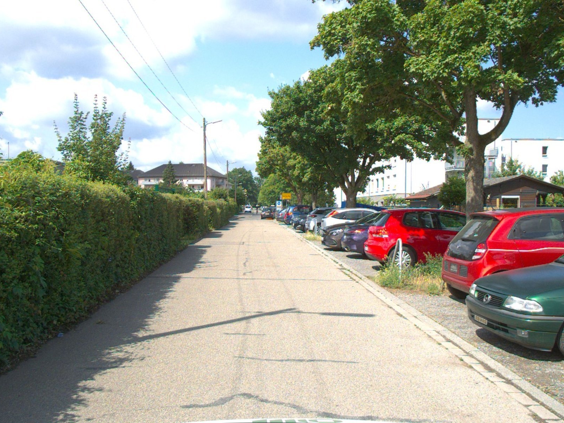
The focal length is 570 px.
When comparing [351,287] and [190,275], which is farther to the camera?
[190,275]

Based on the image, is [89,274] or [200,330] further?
[89,274]

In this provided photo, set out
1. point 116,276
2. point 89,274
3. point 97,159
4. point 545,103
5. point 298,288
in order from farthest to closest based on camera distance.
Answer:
point 545,103 > point 97,159 > point 298,288 > point 116,276 > point 89,274

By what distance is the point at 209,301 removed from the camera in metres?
9.17

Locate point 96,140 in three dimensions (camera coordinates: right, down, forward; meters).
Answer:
(-3.92, -1.43, 11.94)

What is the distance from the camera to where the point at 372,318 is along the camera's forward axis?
8.00 metres

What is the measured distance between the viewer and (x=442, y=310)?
8822 mm

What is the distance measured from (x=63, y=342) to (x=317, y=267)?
892 centimetres

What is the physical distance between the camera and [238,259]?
1610cm

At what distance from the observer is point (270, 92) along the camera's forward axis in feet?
93.6

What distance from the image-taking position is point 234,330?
699 cm

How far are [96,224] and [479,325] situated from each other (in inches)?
224

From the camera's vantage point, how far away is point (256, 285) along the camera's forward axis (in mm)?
11068

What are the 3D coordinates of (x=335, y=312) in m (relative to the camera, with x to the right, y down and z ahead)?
(0.79, 1.40, 8.36)

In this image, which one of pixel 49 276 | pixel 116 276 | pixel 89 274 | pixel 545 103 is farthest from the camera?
pixel 545 103

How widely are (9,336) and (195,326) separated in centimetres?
251

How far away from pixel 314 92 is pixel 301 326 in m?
17.7

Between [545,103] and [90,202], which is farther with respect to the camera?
[545,103]

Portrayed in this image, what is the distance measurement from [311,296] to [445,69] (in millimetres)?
4154

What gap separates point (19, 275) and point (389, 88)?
8.13 m

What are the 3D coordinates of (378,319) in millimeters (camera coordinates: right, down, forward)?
(1336, 1442, 7980)

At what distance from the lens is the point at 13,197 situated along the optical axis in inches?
211

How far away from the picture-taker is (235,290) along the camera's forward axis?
10349 mm
